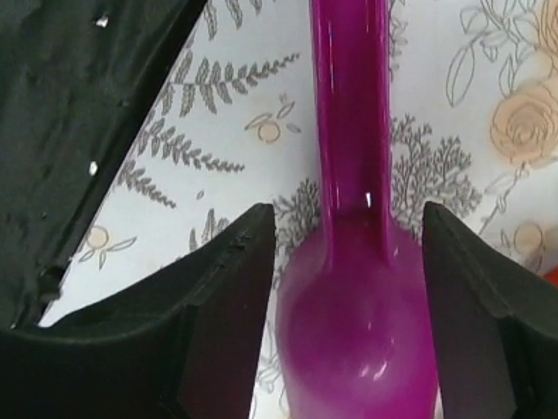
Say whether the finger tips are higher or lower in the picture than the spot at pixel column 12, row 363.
Higher.
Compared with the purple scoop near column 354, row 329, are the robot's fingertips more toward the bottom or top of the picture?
Top.
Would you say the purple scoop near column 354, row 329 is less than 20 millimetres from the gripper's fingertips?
No.
